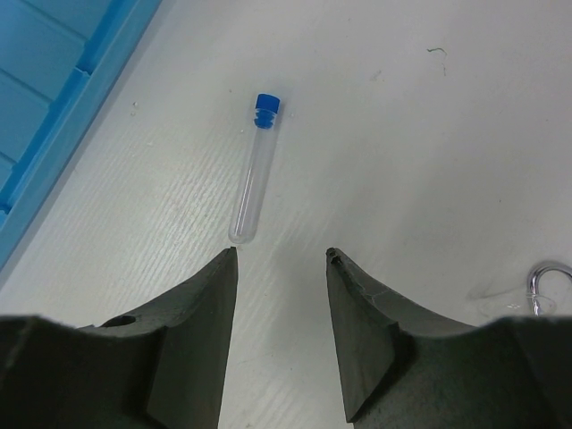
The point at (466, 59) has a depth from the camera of 19.6cm.
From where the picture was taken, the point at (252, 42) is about 20.1cm away.
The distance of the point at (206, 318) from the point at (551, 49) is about 23.2cm.
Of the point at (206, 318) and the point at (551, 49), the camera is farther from the point at (551, 49).
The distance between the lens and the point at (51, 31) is 20.1cm.
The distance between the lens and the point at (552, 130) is 19.3cm.
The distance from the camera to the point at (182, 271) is 20.3cm.
